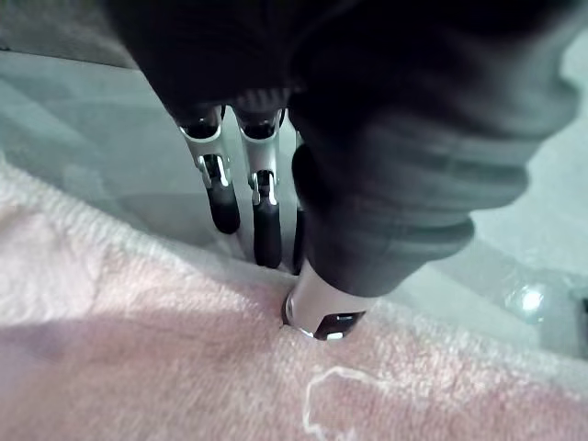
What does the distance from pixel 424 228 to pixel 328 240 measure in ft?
0.12

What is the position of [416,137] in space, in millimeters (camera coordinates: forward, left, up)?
(61, -25, 20)

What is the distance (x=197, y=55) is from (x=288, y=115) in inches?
1.25

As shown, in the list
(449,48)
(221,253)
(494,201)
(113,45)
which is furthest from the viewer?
(113,45)

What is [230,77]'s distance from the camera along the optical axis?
3.35 inches

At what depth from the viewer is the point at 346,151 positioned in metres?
0.06

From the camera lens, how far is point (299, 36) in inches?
2.55

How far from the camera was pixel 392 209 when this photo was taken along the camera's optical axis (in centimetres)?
7.2

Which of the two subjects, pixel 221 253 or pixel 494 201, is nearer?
pixel 494 201

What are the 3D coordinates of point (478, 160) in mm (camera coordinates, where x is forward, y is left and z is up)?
(64, -40, 16)

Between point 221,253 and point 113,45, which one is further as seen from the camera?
point 113,45

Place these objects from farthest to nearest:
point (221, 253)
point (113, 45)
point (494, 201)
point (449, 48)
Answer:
point (113, 45)
point (221, 253)
point (494, 201)
point (449, 48)

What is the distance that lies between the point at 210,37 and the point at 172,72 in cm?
2.0

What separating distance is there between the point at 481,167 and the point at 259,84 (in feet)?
0.21

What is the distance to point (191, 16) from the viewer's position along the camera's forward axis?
0.235 feet

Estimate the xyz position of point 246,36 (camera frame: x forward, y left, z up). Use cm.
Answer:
(7.3, 1.4, 5.1)

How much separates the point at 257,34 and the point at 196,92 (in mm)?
32

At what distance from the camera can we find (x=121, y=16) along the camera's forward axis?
75mm

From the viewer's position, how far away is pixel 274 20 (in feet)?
0.22

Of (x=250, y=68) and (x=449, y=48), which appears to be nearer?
(x=449, y=48)

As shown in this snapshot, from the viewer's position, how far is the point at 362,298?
3.78 inches

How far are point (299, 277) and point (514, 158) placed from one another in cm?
7.4

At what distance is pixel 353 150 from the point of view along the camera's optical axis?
0.215ft
